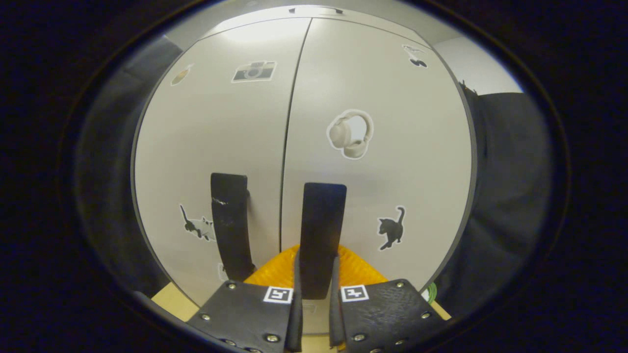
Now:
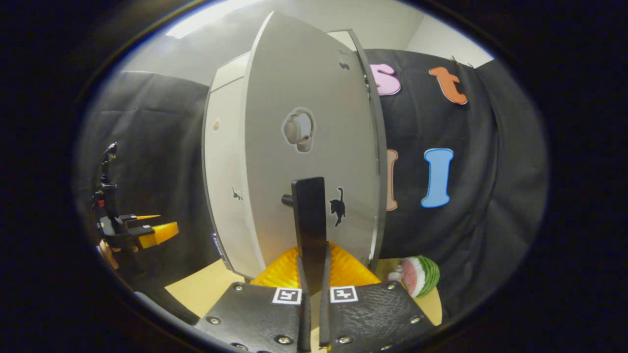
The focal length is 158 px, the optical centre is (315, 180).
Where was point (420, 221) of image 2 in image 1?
hidden
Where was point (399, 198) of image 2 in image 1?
hidden
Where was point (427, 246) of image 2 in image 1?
hidden
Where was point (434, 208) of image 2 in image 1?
hidden
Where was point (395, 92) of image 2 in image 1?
hidden
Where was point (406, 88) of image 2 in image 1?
hidden
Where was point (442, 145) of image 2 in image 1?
hidden
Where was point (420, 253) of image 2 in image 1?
hidden
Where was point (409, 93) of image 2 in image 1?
hidden
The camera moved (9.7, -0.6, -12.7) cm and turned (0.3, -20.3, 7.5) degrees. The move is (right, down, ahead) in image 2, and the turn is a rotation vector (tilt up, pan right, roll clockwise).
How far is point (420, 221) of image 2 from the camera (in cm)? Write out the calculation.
In image 1: hidden, so can't triangulate
Depth by eye ≈ 56.2 cm
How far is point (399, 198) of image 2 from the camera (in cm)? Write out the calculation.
In image 1: hidden, so can't triangulate
Depth by eye ≈ 58.2 cm
